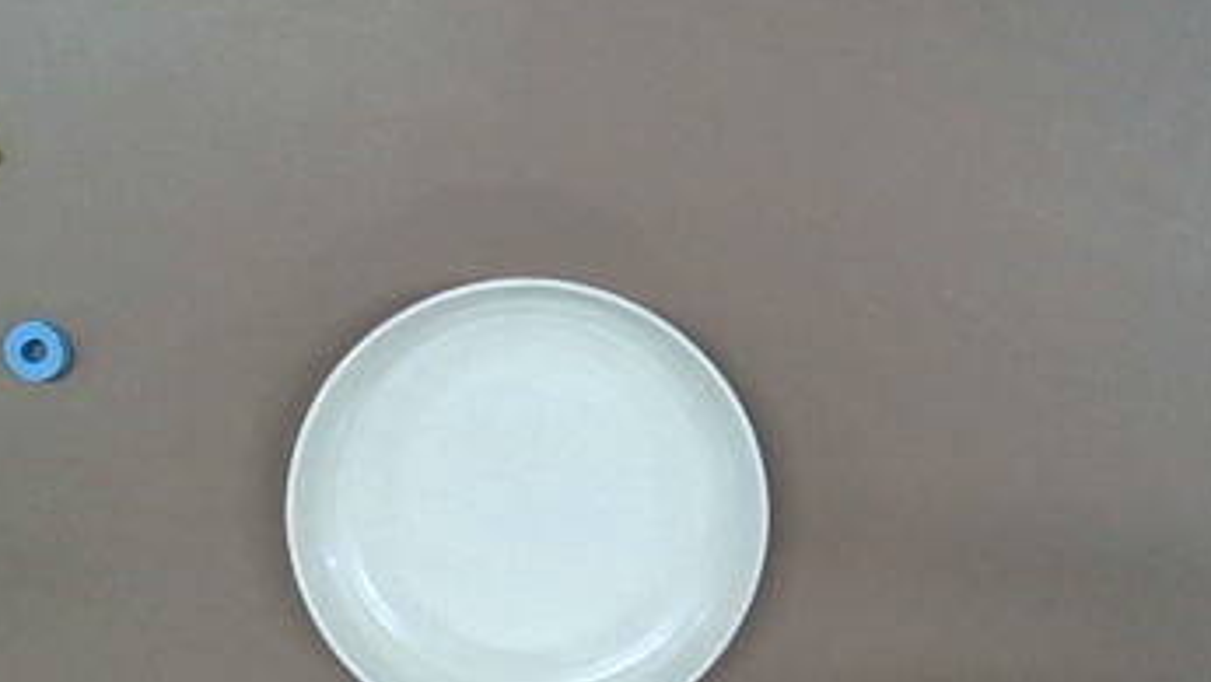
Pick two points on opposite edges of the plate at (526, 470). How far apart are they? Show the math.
Real size ≈ 19.9 cm
Opposite edges: (288, 512), (768, 512)
Apparent size = 768 − 288 = 480 px
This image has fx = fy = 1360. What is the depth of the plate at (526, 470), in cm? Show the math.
Distance from the camera = focal length × real size / apparent size = 1360 × 19.9 / 480 = 56.4 cm
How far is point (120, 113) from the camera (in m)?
0.559
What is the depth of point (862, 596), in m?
0.589
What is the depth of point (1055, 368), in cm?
57.4
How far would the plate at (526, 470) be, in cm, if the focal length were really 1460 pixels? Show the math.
Distance from the camera = focal length × real size / apparent size = 1460 × 19.9 / 480 = 60.5 cm
